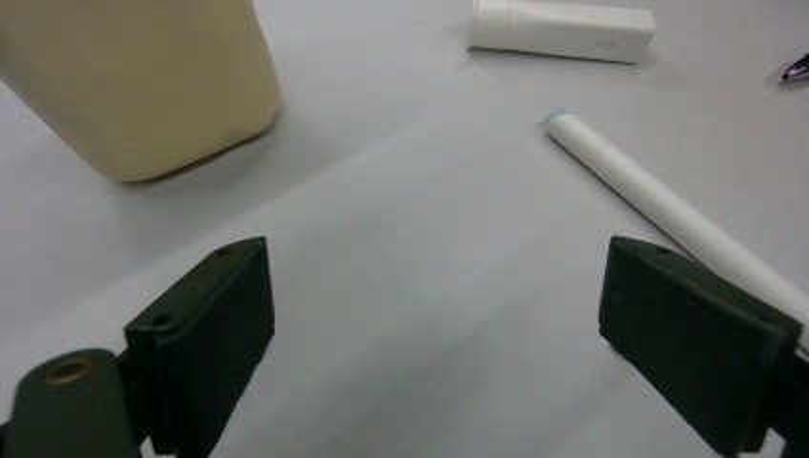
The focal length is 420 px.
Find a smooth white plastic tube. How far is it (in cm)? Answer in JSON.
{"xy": [678, 218], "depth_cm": 14.8}
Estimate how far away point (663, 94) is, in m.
0.200
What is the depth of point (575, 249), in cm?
15.4
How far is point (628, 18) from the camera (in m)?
0.201
